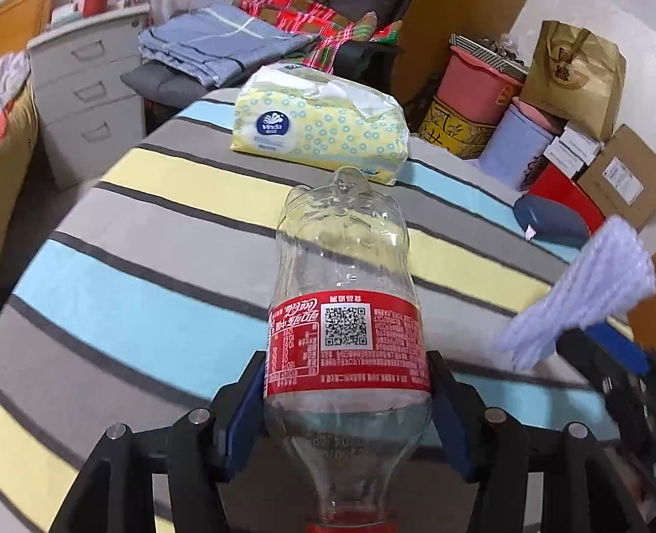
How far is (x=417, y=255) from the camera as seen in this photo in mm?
193

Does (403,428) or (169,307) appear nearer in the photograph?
(403,428)

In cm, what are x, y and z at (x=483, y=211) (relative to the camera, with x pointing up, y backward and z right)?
(5.3, -25.4, 14.6)

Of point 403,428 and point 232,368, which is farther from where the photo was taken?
point 232,368

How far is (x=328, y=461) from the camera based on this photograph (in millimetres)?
71

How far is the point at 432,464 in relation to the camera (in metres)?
0.111

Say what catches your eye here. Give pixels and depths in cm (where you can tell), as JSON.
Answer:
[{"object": "clear plastic bottle", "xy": [347, 277]}, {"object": "striped tablecloth", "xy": [132, 306], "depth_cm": 12.2}, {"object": "yellow tissue pack", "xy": [323, 131], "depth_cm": 19.3}]

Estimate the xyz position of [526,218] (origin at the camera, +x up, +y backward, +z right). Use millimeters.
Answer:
(51, -253, 199)

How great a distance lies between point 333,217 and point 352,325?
4.9 cm

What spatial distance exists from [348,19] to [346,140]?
540 millimetres

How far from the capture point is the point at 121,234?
143mm

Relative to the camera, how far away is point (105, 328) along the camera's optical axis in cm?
11.1

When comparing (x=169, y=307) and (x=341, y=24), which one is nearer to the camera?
(x=169, y=307)

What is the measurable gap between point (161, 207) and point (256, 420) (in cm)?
13.9

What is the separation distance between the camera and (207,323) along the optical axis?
0.128 metres

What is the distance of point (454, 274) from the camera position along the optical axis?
19.1cm

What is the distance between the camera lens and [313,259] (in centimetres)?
10.5

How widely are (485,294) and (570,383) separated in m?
0.104
